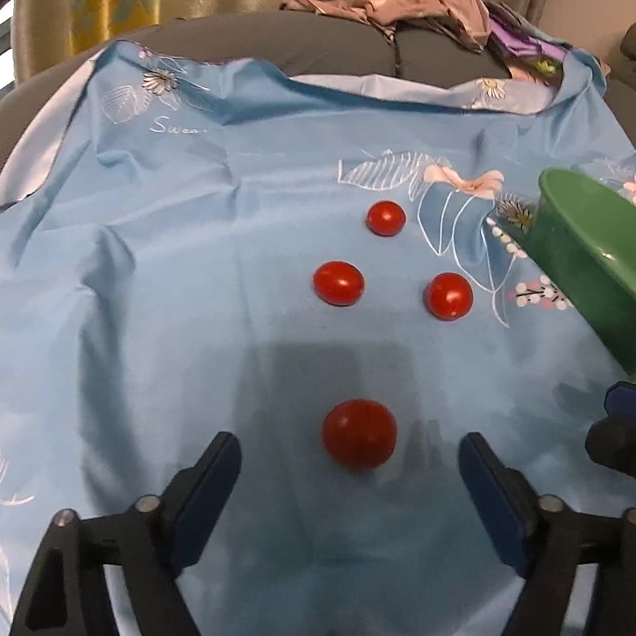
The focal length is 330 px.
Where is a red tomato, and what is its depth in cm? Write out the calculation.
Pixel: (360, 431)
Edge pixels: (322, 434), (396, 434)
Span in pixels = 396 - 322 = 74 px
Physical span: about 3.1 cm
Depth = focal length * physical span / span in pixels = 330 * 3.1 / 74 = 13.8 cm
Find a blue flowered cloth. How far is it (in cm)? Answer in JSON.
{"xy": [137, 310], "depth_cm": 17.4}
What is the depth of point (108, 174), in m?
0.258
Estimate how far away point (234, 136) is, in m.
0.331
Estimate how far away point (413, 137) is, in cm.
35.3
